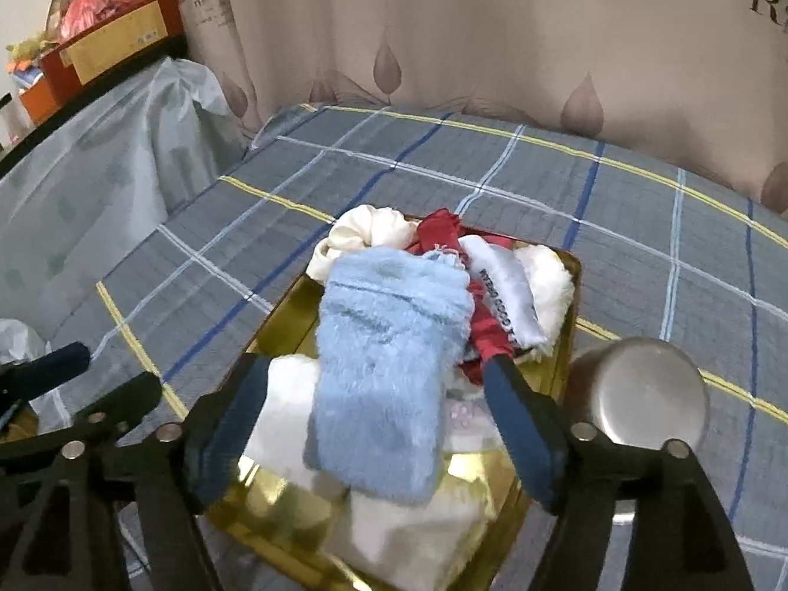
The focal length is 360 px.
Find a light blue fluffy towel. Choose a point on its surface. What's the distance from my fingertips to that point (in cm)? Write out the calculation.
Where the fingertips would meet: at (378, 363), depth: about 12.9 cm
Light blue fluffy towel: at (394, 314), depth: about 15.8 cm
Ahead = object depth - fingertip depth = 15.8 - 12.9 = 2.9 cm
Right of the fingertips: about 0.8 cm
Down from the fingertips: about -1.4 cm
Total distance = sqrt(ahead^2 + right^2 + down^2) = sqrt(2.9^2 + 0.8^2 + (-1.4)^2) = 3.3 cm
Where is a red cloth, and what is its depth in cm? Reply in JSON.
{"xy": [440, 231], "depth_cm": 21.6}
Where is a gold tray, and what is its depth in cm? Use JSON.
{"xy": [267, 513], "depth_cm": 17.6}
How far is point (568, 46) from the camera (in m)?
0.301
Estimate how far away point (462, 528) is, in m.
0.132
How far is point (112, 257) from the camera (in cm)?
68.9
